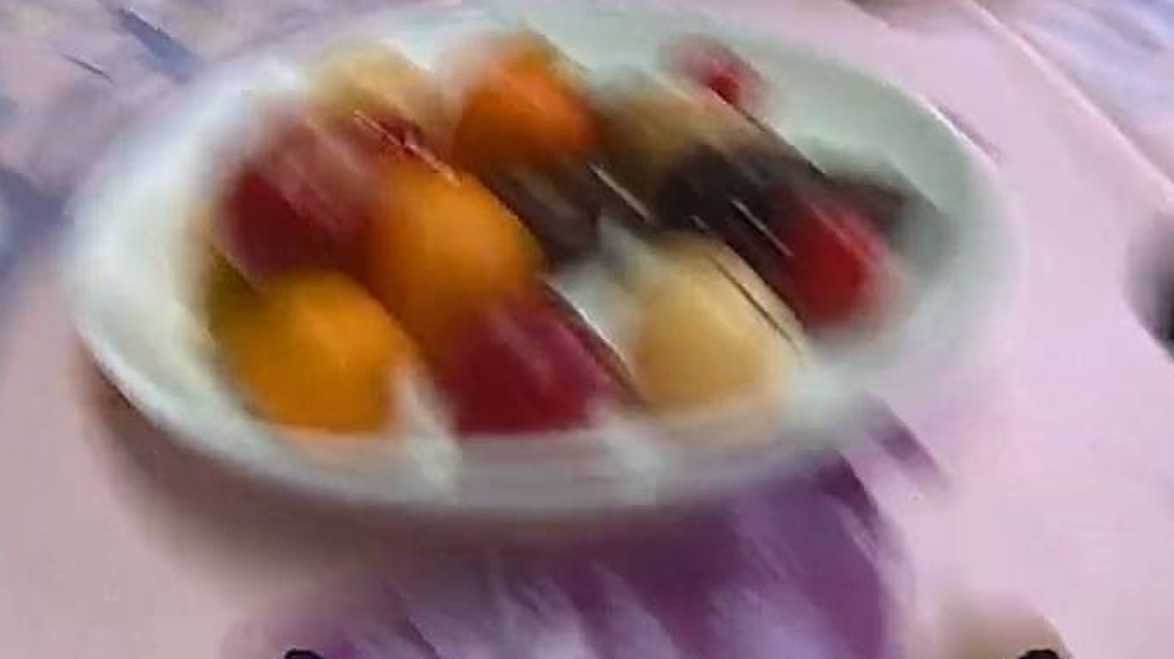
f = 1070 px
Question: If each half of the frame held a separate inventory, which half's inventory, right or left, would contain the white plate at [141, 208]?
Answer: Left.

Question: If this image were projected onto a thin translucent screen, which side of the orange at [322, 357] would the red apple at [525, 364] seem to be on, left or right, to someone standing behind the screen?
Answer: Left.

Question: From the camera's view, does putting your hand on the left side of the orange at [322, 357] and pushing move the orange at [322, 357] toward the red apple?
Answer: Yes.

